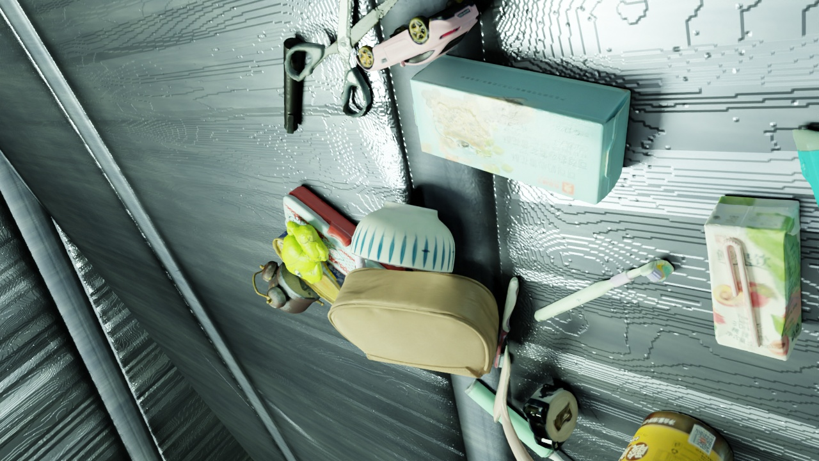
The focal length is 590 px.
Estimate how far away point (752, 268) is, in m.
0.410
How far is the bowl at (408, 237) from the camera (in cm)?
64.9
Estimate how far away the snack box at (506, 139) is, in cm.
47.7
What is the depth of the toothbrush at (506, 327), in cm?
70.8
